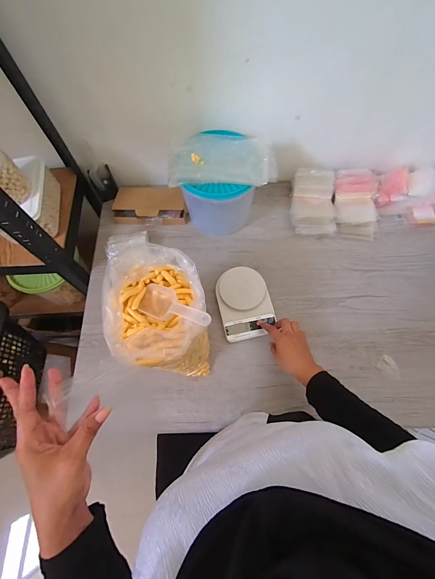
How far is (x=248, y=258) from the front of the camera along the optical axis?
805mm

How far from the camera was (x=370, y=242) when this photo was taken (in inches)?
31.88

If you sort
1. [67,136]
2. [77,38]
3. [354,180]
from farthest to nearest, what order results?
[354,180] → [67,136] → [77,38]

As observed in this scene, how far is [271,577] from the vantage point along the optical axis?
0.608 ft

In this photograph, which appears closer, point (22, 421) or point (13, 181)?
point (22, 421)

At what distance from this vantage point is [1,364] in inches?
27.89

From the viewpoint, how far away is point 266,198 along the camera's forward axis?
897 millimetres

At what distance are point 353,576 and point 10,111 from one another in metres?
0.950

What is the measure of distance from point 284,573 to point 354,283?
2.229 ft

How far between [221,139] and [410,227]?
588 mm

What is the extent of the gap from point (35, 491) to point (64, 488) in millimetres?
30

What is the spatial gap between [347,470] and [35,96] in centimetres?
85.0

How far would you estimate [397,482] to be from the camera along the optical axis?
241 millimetres

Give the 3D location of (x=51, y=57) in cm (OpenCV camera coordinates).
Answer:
(-33.4, -46.7, 58.0)

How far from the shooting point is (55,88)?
0.623m

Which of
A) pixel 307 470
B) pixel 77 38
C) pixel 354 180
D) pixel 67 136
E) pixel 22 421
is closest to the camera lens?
pixel 307 470

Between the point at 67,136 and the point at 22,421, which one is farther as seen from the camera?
the point at 67,136

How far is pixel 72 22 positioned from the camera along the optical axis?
548 mm

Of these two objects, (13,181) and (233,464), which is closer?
(233,464)

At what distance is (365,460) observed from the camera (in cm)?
25.9

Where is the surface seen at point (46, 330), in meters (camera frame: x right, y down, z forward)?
(-0.791, 0.192, 1.334)

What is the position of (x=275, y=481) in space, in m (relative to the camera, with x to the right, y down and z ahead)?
(0.053, 0.177, 0.265)

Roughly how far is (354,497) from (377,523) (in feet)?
0.106
